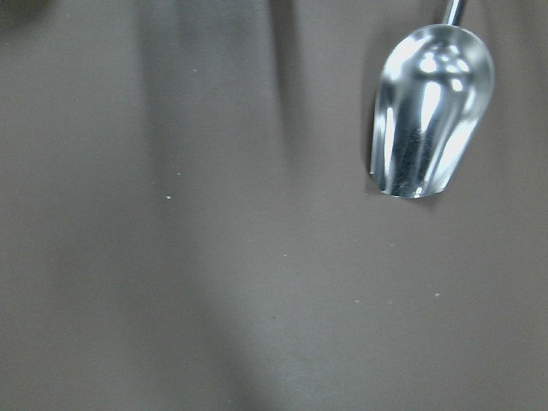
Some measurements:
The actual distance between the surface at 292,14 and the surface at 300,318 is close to 28.1 cm.
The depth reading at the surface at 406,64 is 33.5 cm.
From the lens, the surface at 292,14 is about 36.6 cm away.
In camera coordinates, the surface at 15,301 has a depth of 35.5 cm.
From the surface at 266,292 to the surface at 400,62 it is 23.3 cm.
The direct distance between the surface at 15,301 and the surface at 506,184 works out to 46.7 cm.
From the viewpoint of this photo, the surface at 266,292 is 36.6 cm away.
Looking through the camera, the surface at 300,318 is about 36.8 cm away.
